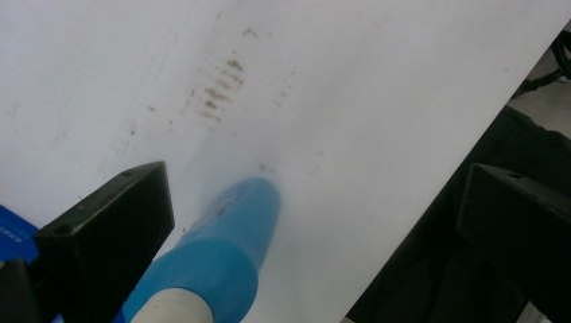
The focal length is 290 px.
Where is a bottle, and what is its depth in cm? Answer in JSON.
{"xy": [197, 284], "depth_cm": 12.9}
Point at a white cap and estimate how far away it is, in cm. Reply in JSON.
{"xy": [175, 306], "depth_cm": 11.5}
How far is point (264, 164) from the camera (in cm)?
29.7
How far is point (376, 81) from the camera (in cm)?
28.0
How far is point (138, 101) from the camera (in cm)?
29.3
